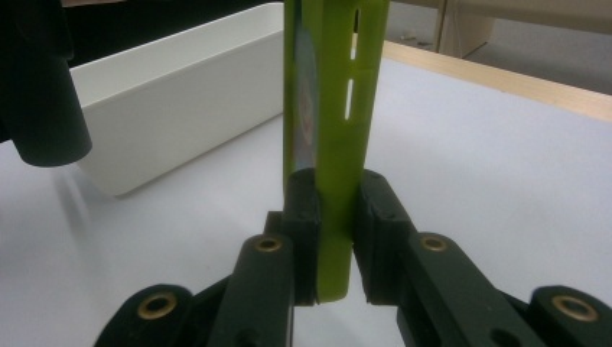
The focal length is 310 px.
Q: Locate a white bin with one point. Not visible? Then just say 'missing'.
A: (x=181, y=93)
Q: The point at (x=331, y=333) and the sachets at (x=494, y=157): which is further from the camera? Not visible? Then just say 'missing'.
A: missing
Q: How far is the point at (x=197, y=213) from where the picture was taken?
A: 27.1 cm
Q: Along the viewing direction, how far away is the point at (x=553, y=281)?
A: 19.5 cm
